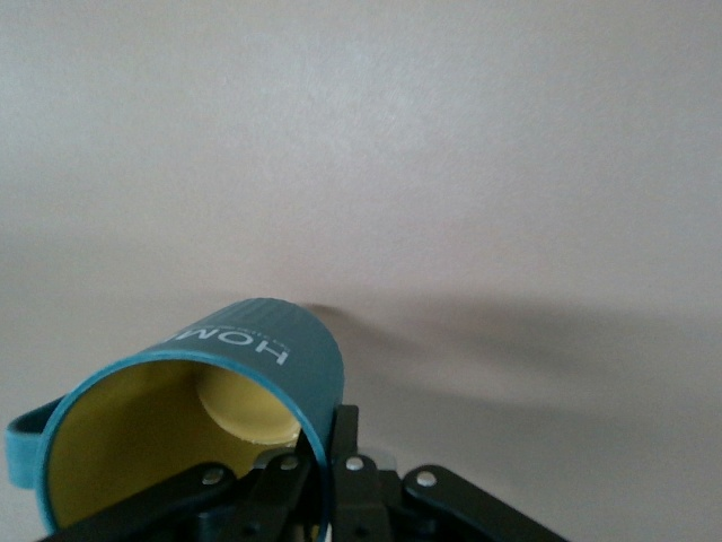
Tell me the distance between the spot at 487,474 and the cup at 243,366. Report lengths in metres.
Estimated: 0.190 metres.
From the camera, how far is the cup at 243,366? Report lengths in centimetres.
Somewhere near 11.4 centimetres.
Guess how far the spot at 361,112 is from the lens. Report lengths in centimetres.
23.1 centimetres, roughly.
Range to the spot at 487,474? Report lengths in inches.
I'd say 9.7 inches.
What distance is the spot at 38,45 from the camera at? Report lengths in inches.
10.0 inches from the camera.
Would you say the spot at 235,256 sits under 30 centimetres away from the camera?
yes
